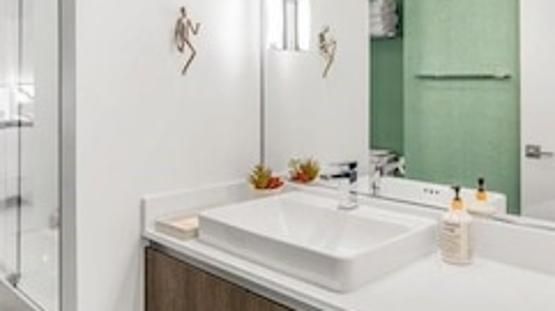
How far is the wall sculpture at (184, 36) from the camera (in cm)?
201.4
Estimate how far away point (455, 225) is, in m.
1.577
